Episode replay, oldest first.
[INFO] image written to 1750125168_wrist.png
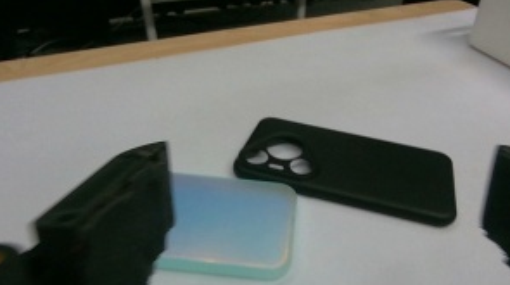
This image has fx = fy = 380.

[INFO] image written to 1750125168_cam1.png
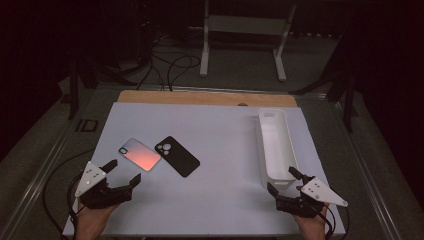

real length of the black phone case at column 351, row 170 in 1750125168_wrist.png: 16 centimetres
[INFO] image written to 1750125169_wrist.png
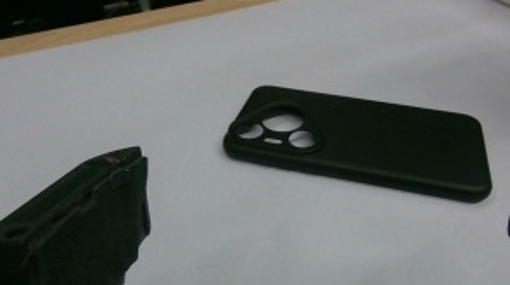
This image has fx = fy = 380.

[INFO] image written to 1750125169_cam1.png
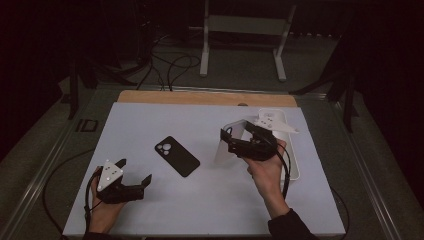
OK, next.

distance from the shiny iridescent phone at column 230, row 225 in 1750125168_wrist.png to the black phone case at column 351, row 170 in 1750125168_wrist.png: 10 centimetres
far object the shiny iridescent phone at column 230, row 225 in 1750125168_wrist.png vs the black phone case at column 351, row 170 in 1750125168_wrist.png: the black phone case
